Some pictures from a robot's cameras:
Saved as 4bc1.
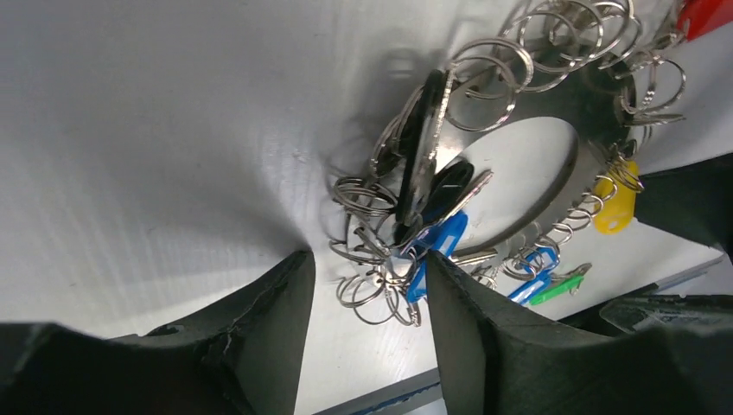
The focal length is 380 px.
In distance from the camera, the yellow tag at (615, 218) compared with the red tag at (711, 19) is farther.
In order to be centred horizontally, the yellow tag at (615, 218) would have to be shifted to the left.
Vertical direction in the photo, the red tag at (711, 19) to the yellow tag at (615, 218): down.
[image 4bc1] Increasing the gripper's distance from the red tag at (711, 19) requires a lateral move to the left.
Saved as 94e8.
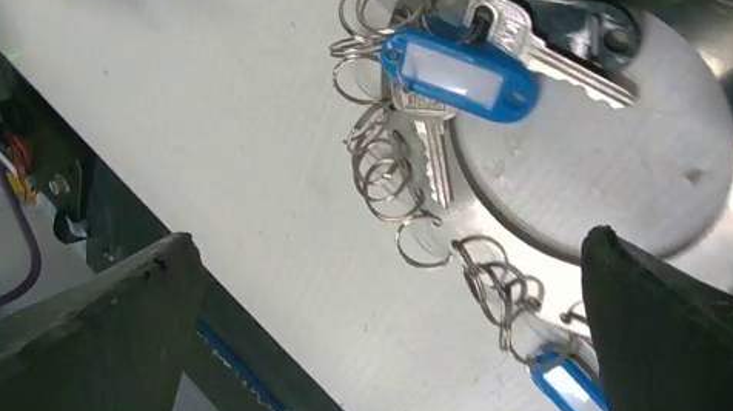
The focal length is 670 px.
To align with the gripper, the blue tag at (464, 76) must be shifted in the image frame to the left.
